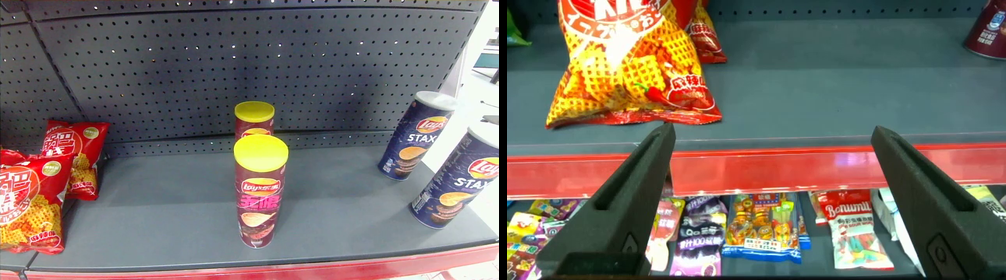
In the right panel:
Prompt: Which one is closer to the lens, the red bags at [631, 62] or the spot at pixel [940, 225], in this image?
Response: Should be the spot at pixel [940, 225].

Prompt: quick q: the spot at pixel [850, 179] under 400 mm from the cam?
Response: Yep

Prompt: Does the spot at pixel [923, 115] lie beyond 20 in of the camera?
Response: Nope

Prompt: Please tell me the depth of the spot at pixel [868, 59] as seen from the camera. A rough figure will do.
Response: Estimated at 35 cm.

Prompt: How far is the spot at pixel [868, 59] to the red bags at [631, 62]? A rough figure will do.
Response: Somewhere around 29 cm.

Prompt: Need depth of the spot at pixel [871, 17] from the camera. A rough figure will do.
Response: I'd say 50 cm.

